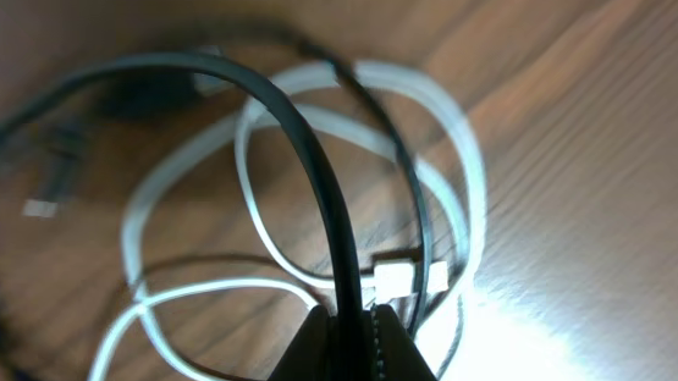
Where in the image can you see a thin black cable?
(315, 161)

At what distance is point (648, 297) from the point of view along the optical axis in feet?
0.52

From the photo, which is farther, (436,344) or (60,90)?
(436,344)

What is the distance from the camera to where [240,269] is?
0.484 feet

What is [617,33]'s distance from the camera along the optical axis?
0.14 meters

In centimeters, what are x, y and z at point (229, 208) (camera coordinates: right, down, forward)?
(-3.9, 0.6, 14.4)

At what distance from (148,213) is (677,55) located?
0.20 metres

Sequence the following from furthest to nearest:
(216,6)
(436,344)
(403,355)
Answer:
(436,344)
(216,6)
(403,355)

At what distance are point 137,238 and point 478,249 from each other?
0.413 feet

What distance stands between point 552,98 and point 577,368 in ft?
0.36

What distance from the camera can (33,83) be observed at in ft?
0.44

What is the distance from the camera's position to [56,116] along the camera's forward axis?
13.6 cm

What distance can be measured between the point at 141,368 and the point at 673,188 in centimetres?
21.7

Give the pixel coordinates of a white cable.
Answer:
[259, 231]

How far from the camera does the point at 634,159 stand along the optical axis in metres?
0.15

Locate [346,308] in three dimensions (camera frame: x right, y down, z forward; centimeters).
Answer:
(0.2, 2.6, 8.6)

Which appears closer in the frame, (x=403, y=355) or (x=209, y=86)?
(x=403, y=355)

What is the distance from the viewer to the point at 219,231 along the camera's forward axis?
0.14 meters

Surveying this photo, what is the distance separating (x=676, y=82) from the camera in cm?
14.4
